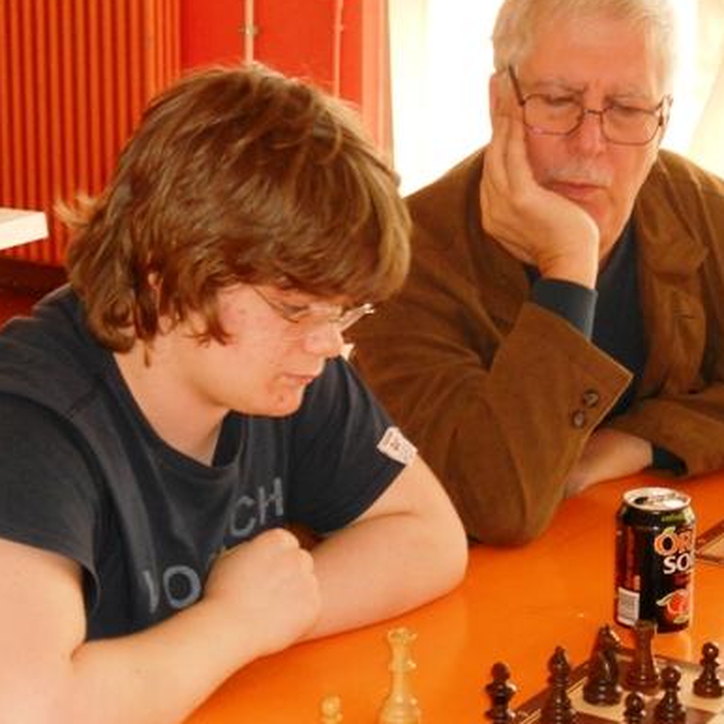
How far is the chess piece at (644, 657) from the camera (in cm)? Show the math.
Edge pixels: (642, 620), (642, 692)
Actual size ≈ 5.6 cm
Size in the image = 692 - 620 = 72 px
Focal length ≈ 2250 px
Distance from the camera = focal length × actual size / size in the image = 2250 × 5.6 / 72 = 175.0 cm
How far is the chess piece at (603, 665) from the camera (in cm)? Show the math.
Edge pixels: (604, 624), (604, 706)
Actual size ≈ 6.3 cm
Size in the image = 706 - 624 = 82 px
Distance from the camera = focal length × actual size / size in the image = 2250 × 6.3 / 82 = 172.9 cm
